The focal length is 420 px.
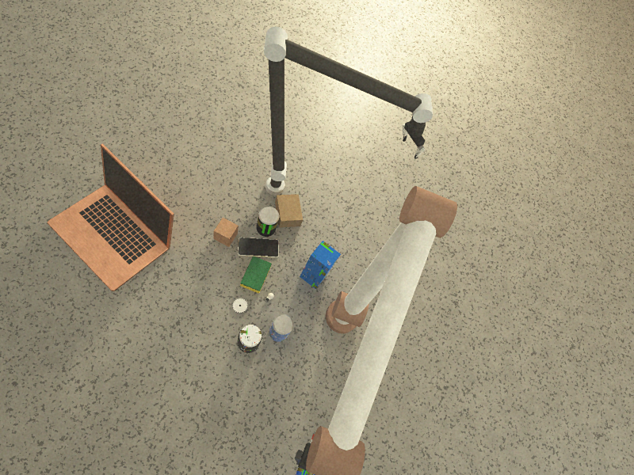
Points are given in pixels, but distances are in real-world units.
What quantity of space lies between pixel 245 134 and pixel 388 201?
66.4 cm

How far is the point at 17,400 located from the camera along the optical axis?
1.21 meters

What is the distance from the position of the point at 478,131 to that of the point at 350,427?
1.66m

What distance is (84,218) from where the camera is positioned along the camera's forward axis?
57.39 inches

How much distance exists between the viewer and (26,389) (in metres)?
1.22

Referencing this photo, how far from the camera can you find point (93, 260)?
140.7 centimetres

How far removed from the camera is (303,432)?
1332 millimetres

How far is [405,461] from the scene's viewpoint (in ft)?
4.46

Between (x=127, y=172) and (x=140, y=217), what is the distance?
0.629ft

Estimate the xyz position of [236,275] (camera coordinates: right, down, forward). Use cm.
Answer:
(-28.6, 13.4, 150.1)

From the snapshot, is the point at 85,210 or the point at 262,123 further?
the point at 262,123

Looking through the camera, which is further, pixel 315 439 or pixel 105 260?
pixel 105 260

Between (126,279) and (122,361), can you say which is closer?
(122,361)

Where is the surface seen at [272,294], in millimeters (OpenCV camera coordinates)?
(-157, 199, 1479)

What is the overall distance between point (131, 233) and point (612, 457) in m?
1.89

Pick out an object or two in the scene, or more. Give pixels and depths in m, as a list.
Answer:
- gear (239, 303): 1.451 m
- can (267, 221): 1.493 m
- box (319, 264): 1.374 m

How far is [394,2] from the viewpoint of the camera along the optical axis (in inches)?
92.40

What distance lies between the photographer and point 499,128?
6.899 feet
